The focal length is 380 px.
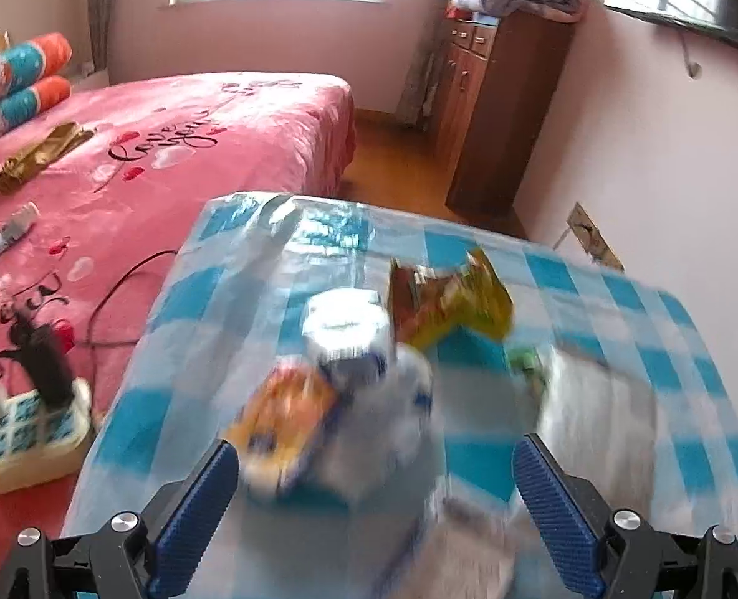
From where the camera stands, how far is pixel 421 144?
7.198 feet

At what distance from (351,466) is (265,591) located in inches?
3.17

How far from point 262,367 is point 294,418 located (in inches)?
2.33

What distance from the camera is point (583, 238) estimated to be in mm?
1057

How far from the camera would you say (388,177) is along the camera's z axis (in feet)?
5.807

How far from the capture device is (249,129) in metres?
0.787

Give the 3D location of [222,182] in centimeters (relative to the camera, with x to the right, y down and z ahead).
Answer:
(-24.2, -20.0, 58.6)

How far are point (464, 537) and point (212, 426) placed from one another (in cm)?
15.1

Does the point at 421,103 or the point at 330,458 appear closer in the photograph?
the point at 330,458

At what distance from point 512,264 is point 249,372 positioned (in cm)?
27.6

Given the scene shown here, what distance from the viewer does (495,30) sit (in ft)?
3.665

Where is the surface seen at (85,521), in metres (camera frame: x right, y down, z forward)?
(-0.157, 0.115, 0.138)

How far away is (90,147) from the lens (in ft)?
2.389

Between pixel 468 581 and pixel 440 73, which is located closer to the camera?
pixel 468 581

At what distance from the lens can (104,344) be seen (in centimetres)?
33.8

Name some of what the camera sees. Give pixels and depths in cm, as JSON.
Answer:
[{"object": "checked table", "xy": [661, 331], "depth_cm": 35.1}]

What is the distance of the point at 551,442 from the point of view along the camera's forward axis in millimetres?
183

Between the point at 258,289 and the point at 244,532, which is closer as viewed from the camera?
the point at 244,532
